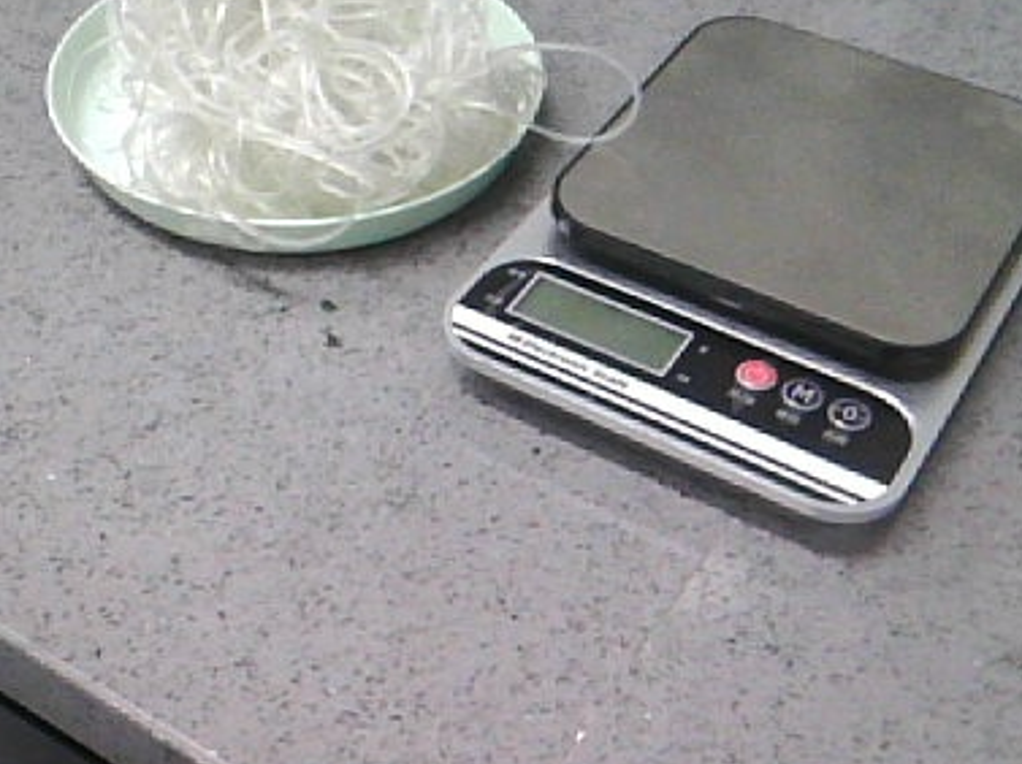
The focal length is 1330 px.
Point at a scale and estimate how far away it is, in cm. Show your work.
Position in the image: (763, 283)
Edges: (585, 152), (985, 352)
Size in the image = √((985 - 585)² + (352 - 152)²) = 447 px
Physical size ≈ 14.0 cm
Depth = focal length × physical size / size in the image = 1330 × 14.0 / 447 = 41.7 cm
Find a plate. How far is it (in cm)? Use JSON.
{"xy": [82, 98], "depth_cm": 50.2}
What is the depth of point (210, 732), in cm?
34.8
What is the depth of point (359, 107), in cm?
44.0
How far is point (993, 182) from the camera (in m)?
0.432
